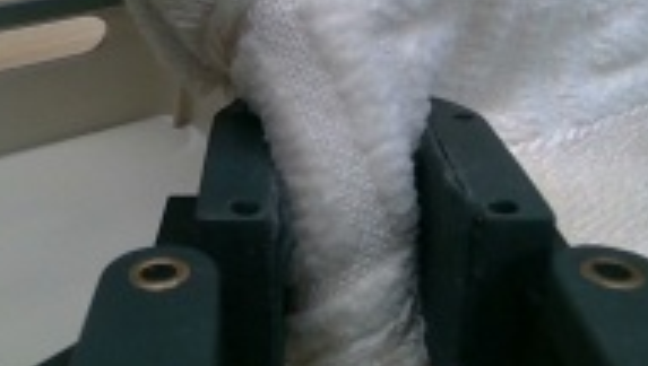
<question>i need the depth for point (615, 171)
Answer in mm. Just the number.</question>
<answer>124</answer>
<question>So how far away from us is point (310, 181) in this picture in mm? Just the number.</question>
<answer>88</answer>
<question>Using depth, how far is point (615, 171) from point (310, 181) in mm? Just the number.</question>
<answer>61</answer>
